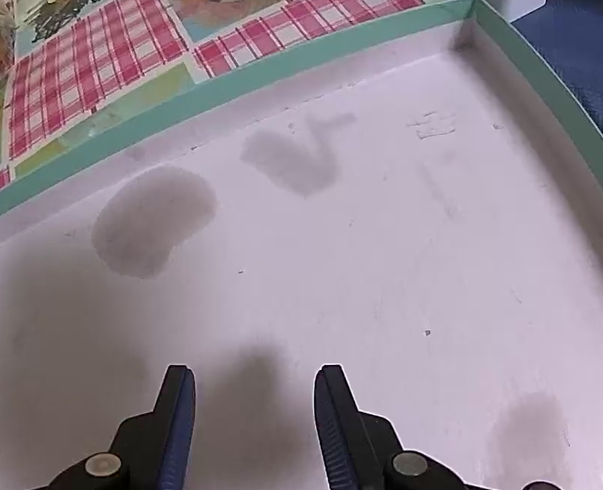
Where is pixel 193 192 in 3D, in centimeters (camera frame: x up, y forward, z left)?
(2.3, 19.3, 4.6)

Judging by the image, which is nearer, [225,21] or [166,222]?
[166,222]

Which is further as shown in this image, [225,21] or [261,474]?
[225,21]

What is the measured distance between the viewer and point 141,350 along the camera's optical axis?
170 mm

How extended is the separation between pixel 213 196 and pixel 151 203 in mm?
30

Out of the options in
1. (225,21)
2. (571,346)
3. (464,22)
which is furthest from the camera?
(225,21)

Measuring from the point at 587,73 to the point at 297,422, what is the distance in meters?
0.211

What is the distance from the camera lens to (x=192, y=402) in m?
0.109

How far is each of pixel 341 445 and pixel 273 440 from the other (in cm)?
7.2

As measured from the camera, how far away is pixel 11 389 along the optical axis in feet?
0.563

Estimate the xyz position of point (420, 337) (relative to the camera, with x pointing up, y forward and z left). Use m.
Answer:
(-0.032, 0.154, -0.042)

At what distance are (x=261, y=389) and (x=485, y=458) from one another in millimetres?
83

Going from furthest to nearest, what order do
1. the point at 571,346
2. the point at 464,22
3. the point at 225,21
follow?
the point at 225,21, the point at 464,22, the point at 571,346

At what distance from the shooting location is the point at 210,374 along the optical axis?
162mm

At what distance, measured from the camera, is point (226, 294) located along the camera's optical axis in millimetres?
172

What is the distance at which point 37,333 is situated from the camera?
180mm

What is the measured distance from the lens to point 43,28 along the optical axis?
0.293 m

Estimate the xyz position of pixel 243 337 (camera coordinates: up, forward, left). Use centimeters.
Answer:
(-3.4, 16.5, 2.1)

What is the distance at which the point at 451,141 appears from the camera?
0.181 meters

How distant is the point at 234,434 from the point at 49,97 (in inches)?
8.76

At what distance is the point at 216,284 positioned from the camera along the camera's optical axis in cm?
17.5

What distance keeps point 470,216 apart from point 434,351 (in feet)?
0.175

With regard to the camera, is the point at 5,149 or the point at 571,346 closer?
the point at 571,346
